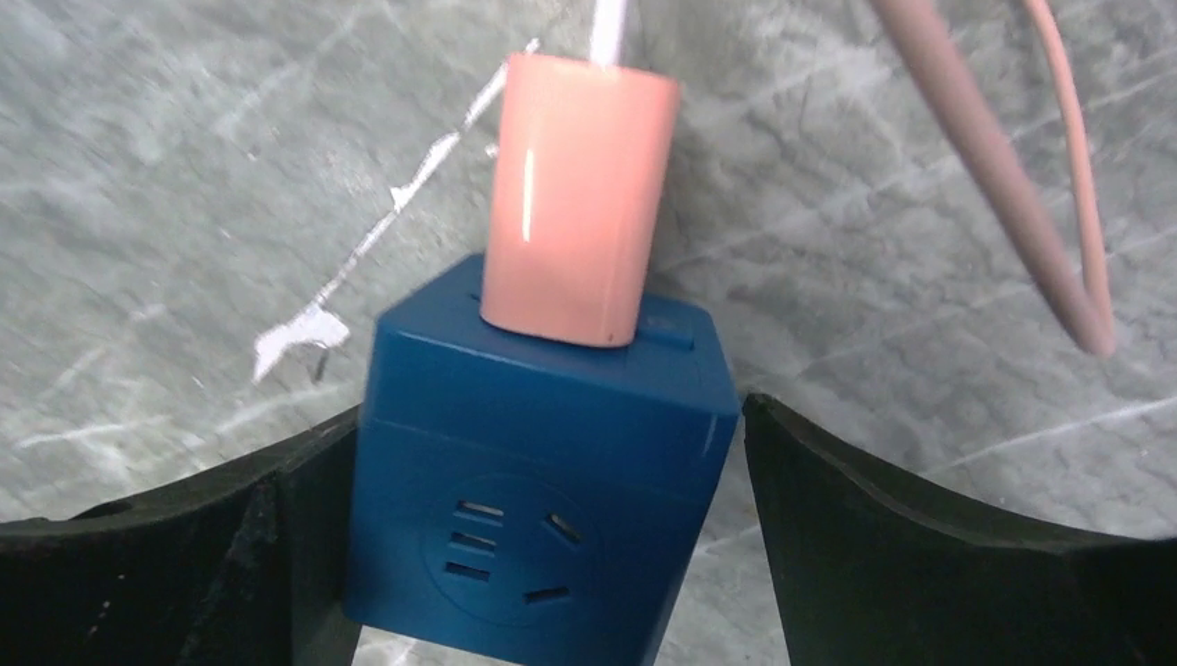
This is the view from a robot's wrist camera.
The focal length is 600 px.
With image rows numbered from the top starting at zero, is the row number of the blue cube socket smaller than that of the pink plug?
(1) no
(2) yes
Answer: 1
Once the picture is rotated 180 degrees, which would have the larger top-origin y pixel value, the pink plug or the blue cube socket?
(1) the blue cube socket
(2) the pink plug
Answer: 2
